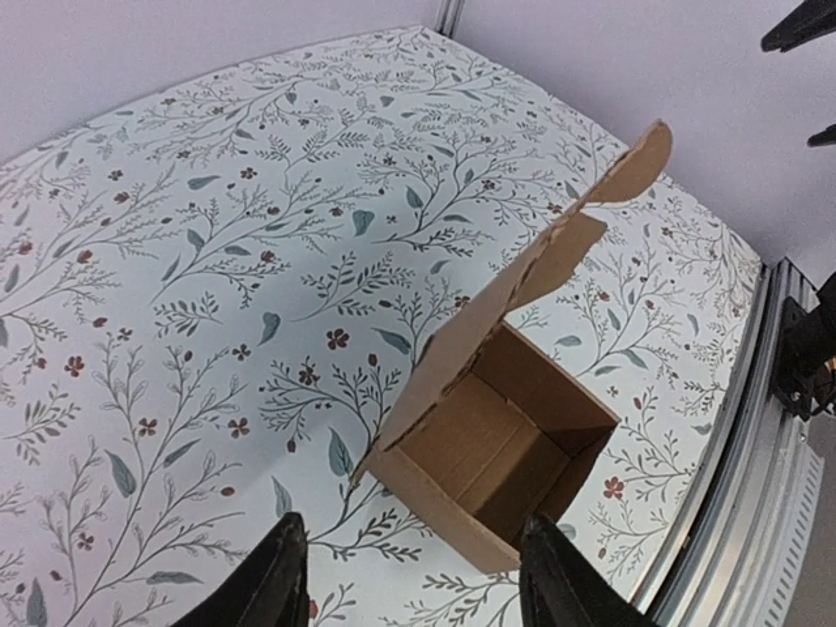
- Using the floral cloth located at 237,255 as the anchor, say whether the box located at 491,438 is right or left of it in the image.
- right
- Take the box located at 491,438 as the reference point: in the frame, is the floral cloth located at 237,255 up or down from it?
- up
